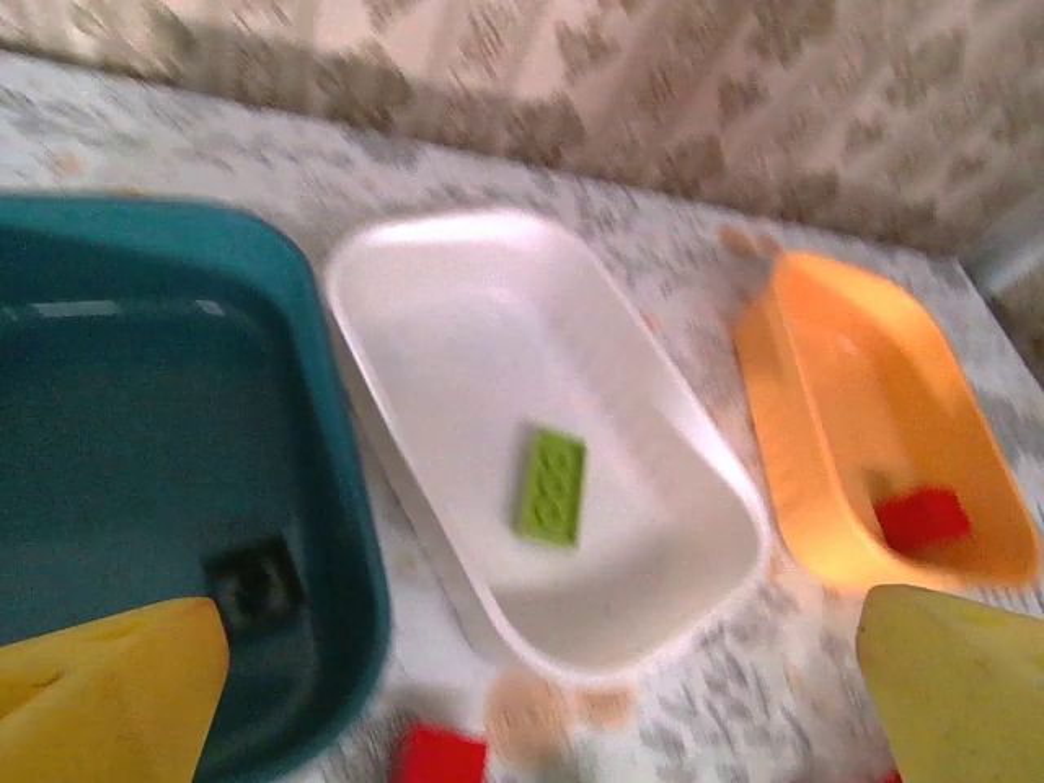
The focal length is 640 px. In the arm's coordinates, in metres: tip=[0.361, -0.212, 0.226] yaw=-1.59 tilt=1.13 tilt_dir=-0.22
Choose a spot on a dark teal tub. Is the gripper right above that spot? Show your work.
Dark teal tub: at (180, 460)
Where the gripper would land: (336, 770)
Error right in the picture ≈ -0.091 m
Error up in the picture ≈ 0.118 m
Picture right, in the arm's axes = (cos(yaw), sin(yaw)) = (cos(-1.59), sin(-1.59)) = (-0.019, -1.000)
Picture up, in the arm's axes = (-sin(yaw), cos(yaw)) = (1.000, -0.019)
Move = error right × picture right + error up × picture up = -0.091 × (-0.019, -1.000) + 0.118 × (1.000, -0.019) = (0.120, 0.089) m
Target = tip + move = (0.361, -0.212) + (0.120, 0.089) = (0.481, -0.123) m
Length of the move = √(0.120² + 0.089²) = 0.149 m
Lined up (within 0.02 m)? 0.149 ≥ 0.02, so no
